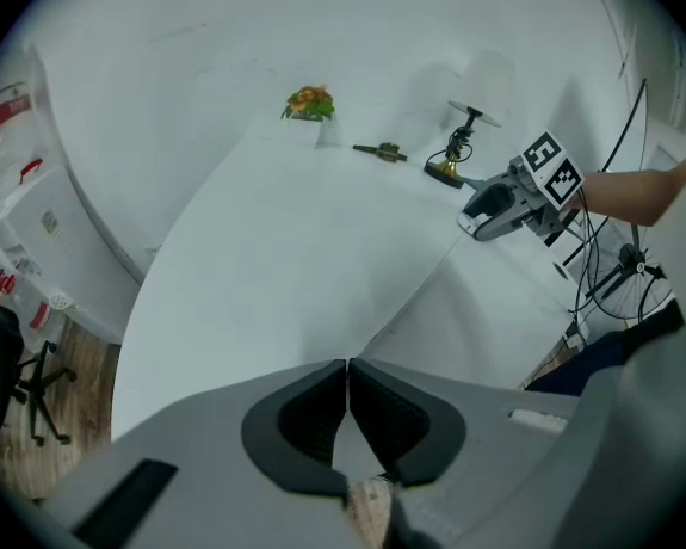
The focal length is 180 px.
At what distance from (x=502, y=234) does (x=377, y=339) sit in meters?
0.263

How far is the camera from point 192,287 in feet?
0.401

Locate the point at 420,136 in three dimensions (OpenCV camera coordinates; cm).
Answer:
(23.8, -42.6, 44.6)

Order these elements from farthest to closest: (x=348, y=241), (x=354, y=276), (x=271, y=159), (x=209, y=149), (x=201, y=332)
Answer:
(x=209, y=149) > (x=271, y=159) > (x=348, y=241) > (x=354, y=276) > (x=201, y=332)

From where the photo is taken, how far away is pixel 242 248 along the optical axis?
0.517 feet

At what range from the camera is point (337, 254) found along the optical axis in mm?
176

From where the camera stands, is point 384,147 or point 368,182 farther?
point 384,147

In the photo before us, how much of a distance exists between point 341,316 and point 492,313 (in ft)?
0.539

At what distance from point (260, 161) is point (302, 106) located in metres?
0.158

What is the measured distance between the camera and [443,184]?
0.417 meters

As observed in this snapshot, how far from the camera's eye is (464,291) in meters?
0.171

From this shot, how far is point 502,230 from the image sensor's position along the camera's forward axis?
0.711 ft

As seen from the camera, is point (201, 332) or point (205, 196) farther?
point (205, 196)

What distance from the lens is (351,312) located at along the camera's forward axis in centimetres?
14.1

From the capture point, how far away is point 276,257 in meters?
0.160

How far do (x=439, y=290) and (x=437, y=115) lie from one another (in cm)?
57.3

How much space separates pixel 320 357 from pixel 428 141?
0.655 metres

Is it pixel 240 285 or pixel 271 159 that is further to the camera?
pixel 271 159

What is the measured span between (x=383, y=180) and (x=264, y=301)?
31.4cm

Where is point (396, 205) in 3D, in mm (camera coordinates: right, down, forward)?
(86, -110, 272)

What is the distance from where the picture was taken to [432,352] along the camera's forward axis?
13.3 centimetres

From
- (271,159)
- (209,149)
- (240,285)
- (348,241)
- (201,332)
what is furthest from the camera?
(209,149)

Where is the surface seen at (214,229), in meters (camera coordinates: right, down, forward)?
(-0.135, -0.046, 0.164)
